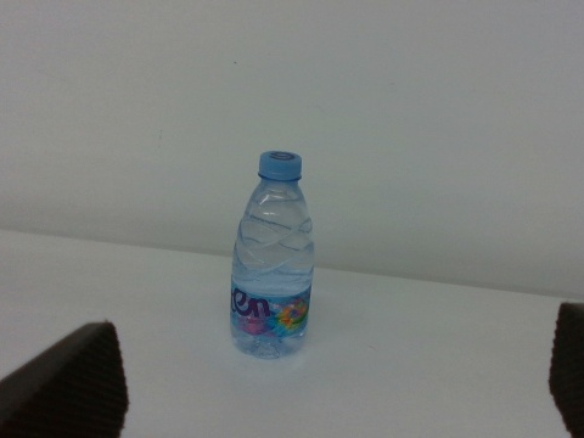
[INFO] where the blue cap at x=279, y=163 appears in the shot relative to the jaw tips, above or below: Above.
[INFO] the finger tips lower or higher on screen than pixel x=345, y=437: Higher.
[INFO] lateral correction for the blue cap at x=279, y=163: Left.
